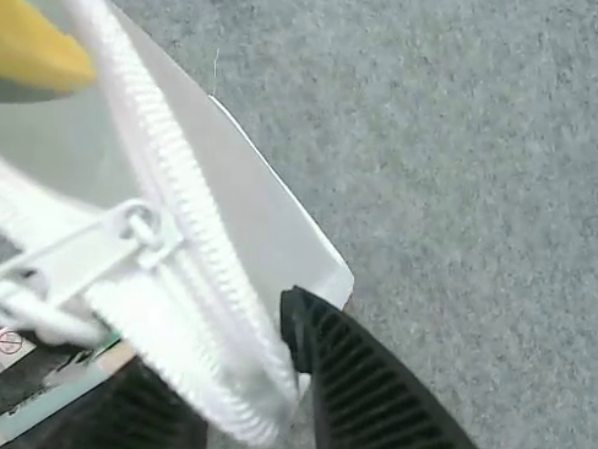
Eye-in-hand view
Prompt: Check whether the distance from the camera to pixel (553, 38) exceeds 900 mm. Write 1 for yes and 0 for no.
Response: 0

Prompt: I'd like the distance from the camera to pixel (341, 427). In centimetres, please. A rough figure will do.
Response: Roughly 9 cm.

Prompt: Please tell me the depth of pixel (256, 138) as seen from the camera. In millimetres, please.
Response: Roughly 308 mm.

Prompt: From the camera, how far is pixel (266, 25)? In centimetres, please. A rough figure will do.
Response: Roughly 32 cm.

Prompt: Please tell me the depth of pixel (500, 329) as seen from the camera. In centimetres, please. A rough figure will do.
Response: Roughly 35 cm.

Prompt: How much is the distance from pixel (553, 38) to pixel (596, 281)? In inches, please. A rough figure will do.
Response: Roughly 7 in.

